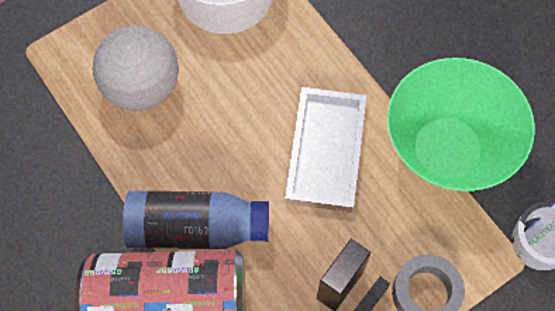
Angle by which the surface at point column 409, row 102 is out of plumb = 29°
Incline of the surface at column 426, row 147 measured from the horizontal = 0°
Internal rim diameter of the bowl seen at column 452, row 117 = 4.1 in
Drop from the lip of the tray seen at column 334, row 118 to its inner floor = 0.3 in
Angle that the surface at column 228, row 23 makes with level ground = 83°
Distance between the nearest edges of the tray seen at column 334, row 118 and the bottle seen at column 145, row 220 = 0.6 in
